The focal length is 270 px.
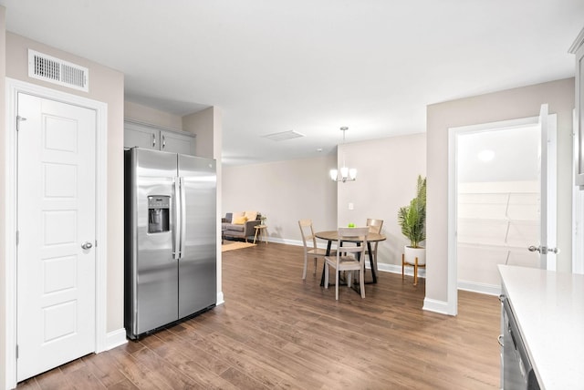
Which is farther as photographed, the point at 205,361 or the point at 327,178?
the point at 327,178

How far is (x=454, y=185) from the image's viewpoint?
10.5ft

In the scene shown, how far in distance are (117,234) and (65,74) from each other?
1408 millimetres

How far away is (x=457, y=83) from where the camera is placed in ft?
9.04

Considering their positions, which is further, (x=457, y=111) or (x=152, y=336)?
(x=457, y=111)

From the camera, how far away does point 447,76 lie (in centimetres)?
260

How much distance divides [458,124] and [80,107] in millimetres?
3853

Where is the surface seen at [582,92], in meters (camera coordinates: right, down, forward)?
(1.71, -0.60, 1.59)

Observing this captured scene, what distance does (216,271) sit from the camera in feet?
11.1

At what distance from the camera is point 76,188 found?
2254mm

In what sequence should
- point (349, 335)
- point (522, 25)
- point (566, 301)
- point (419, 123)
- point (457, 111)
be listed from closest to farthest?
point (566, 301) < point (522, 25) < point (349, 335) < point (457, 111) < point (419, 123)

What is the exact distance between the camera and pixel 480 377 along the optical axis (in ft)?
6.74

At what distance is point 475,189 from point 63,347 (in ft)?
17.0

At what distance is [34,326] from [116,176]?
51.1 inches

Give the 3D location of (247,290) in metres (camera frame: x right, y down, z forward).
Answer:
(-0.66, 1.41, 4.02)

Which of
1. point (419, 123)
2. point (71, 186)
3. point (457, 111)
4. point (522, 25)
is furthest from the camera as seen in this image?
point (419, 123)

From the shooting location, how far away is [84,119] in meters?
2.30

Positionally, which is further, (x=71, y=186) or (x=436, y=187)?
(x=436, y=187)

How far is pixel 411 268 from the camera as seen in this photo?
16.5 ft

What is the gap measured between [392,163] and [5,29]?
5148 mm

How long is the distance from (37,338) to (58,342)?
0.50 feet

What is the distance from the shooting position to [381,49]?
2145mm

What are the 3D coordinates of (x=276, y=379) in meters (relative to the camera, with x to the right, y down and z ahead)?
(-0.12, 1.39, 2.04)
